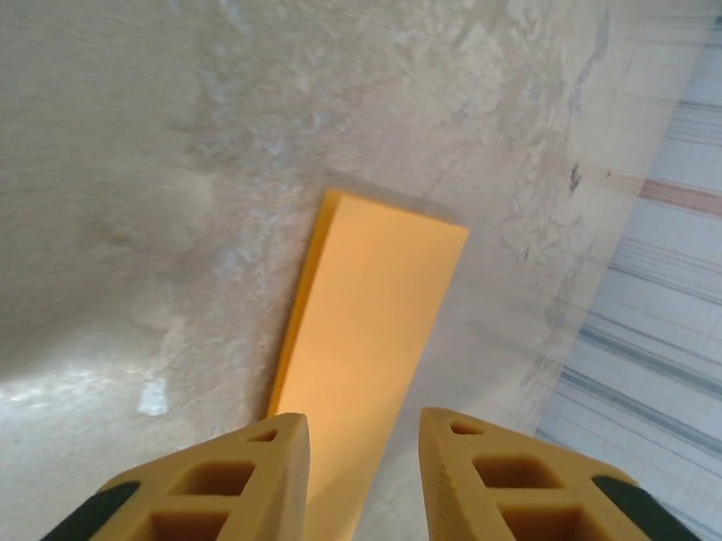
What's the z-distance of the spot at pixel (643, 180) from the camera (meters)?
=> 0.550
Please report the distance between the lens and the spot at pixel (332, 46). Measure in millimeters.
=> 112
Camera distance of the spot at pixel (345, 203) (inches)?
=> 5.3
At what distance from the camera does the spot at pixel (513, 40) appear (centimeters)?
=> 17.9
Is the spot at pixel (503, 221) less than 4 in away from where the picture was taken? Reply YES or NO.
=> NO
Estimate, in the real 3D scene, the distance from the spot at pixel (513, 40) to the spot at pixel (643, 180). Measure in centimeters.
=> 47.5
